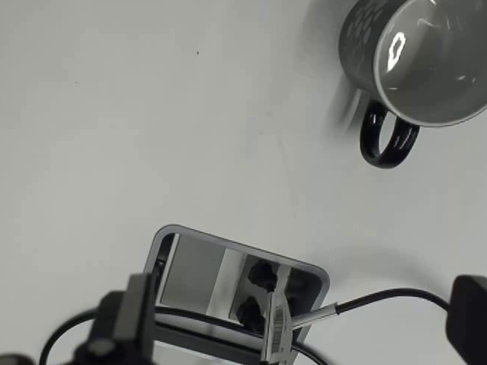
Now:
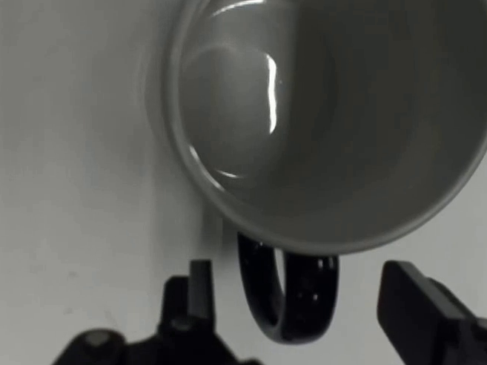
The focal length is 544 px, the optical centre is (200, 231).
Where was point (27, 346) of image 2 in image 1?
[236, 147]
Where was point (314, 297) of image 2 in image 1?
[400, 147]
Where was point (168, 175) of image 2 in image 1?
[340, 75]
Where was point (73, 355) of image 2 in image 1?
on the gripper
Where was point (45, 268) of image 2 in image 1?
[259, 108]
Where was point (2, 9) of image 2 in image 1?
out of view
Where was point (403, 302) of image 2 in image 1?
on the gripper
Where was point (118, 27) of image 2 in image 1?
out of view
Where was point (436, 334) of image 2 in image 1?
on the gripper
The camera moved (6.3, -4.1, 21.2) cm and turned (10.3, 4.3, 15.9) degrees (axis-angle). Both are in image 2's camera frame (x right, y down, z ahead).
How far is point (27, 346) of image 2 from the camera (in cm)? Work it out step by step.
In image 1: (236, 147)
Lens distortion: small
Corrected for the turn = (236, 147) rotated by (-10.3, -4.3, -15.9) degrees = (185, 243)
Disparity in x = 185 - 27 = 158 px
Pixels from centre = 185 - 200 = -15 px
Depth = (focal length * move right - pixels from centre * move ahead) / disparity = (544 * 6.3 - (-15) * 21.2) / 158 = (3427.2 - (-318)) / 158 = 3745.2 / 158 = 23.7 cm
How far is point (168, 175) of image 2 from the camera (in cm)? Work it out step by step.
In image 1: (340, 75)
Lens distortion: small
Corrected for the turn = (340, 75) rotated by (-10.3, -4.3, -15.9) degrees = (261, 152)
Disparity in x = 261 - 168 = 93 px
Pixels from centre = 261 - 200 = 61 px
Depth = (focal length * move right - pixels from centre * move ahead) / disparity = (544 * 6.3 - 61 * 21.2) / 93 = (3427.2 - 1293.2) / 93 = 2134 / 93 = 22.9 cm
